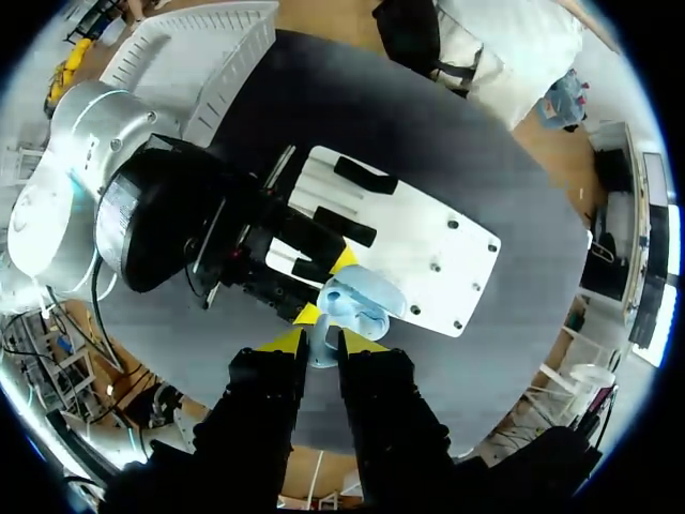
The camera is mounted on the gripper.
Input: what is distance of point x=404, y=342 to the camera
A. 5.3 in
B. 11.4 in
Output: B
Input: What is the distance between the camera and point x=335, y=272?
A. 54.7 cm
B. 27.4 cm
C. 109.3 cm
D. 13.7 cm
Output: D
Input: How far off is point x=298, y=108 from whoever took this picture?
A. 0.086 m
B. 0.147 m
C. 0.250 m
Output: C
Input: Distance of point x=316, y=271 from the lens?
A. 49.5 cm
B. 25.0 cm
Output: B
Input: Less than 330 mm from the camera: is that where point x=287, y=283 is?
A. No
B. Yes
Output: B
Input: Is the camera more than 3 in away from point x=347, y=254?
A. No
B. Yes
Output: B
